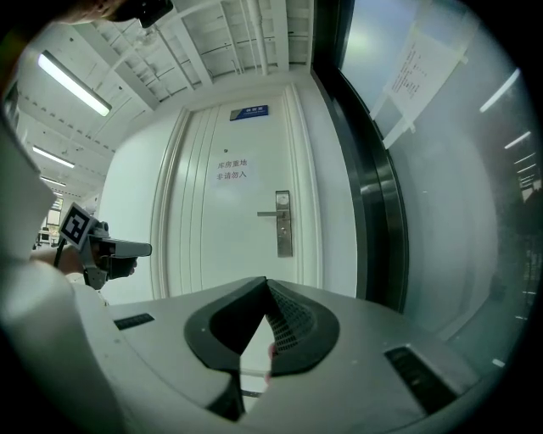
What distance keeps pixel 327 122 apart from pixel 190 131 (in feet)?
3.490

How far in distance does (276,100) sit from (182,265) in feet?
4.486

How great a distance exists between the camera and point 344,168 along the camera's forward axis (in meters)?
0.634

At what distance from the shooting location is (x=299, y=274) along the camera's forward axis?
1.863ft

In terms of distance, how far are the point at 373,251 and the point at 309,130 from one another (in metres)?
0.767

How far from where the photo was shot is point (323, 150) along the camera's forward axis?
663mm

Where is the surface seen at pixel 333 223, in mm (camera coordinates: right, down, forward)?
(304, 36, 588)

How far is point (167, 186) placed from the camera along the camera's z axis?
2.386 feet

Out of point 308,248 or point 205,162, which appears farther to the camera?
point 205,162

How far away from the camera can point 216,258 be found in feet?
2.110

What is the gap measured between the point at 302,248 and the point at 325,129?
74.8 cm

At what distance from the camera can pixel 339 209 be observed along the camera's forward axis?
1.960 ft

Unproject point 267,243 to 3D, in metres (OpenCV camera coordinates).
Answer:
(-0.016, 0.140, 0.636)

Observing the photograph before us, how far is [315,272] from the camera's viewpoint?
539mm

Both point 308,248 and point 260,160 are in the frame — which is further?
point 260,160

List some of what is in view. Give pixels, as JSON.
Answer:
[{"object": "ribbed ceiling", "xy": [212, 43]}]

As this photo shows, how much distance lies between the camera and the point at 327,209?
1.975ft
